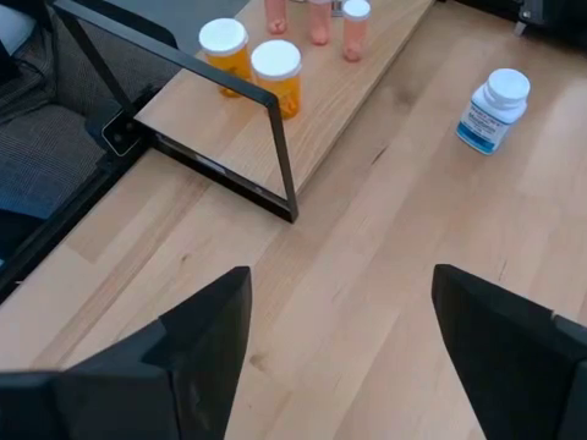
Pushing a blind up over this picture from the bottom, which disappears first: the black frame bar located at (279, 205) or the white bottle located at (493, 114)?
the black frame bar
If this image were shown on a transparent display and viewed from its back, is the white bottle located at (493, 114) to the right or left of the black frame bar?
left
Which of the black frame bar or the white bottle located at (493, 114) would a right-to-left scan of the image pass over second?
the black frame bar
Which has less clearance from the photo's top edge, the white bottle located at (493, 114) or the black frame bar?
the white bottle
